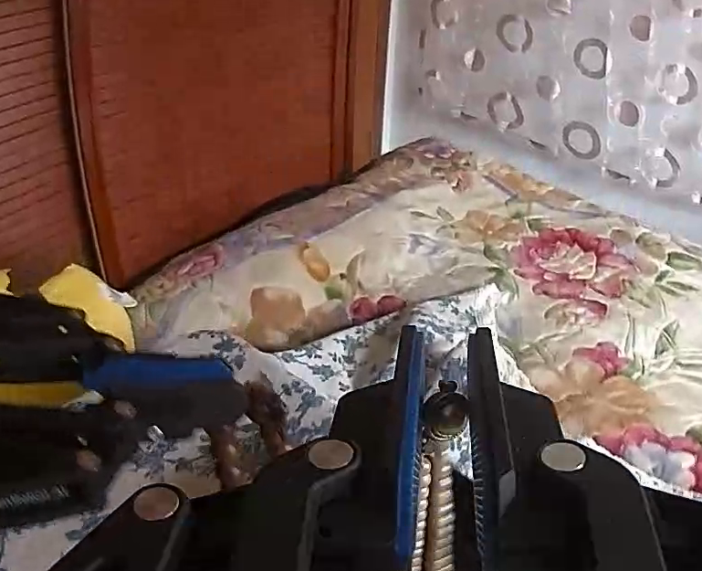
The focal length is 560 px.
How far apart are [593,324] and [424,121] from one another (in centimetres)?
159.7

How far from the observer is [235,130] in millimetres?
1174

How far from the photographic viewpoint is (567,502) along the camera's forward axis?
73 millimetres

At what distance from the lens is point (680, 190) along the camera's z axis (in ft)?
5.85

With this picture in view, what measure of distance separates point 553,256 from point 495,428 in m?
1.17

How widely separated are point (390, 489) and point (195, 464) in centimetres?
37.9

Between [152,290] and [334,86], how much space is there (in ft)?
2.37

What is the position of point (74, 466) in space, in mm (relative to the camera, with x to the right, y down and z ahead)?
(-82, 54, 145)

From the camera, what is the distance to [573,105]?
1907 millimetres

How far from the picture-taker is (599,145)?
1914mm

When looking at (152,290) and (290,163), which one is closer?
(152,290)

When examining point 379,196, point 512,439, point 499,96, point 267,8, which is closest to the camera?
point 512,439

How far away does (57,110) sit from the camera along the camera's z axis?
847 millimetres

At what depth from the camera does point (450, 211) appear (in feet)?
4.28

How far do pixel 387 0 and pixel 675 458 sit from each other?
81.12 inches

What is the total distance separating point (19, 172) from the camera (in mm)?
839

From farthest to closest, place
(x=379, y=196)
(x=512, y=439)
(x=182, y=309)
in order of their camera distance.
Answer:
(x=379, y=196), (x=182, y=309), (x=512, y=439)

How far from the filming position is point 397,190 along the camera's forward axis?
1.32 meters

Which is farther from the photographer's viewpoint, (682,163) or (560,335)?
(682,163)

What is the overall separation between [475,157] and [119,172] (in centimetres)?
93.4

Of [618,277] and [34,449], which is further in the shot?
[618,277]

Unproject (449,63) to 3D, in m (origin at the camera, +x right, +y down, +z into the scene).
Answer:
(0.390, -0.906, 2.152)

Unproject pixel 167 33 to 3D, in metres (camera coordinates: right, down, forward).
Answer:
(-0.357, -0.448, 0.930)
